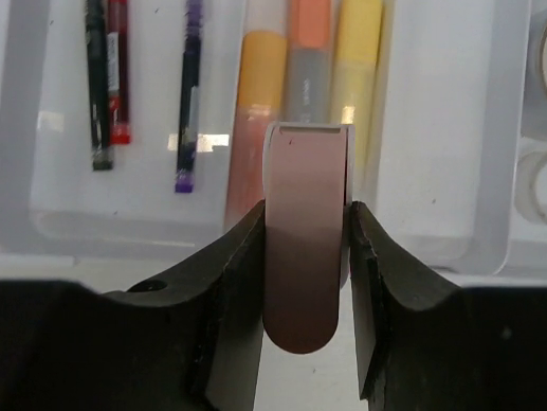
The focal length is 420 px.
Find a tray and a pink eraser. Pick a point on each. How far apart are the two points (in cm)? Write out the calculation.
Tray: at (445, 117), depth ≈ 26.5 cm
Pink eraser: at (304, 224), depth ≈ 12.1 cm
Difference in the image plane ≈ 9.5 cm
Depth difference = 26.5 - 12.1 = 14.4 cm
Distance = √(difference in the image plane² + depth difference²) = √(9.5² + 14.4²) = 17.3 cm
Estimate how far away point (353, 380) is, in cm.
26.0
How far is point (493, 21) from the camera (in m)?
0.27
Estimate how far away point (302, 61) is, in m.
0.23
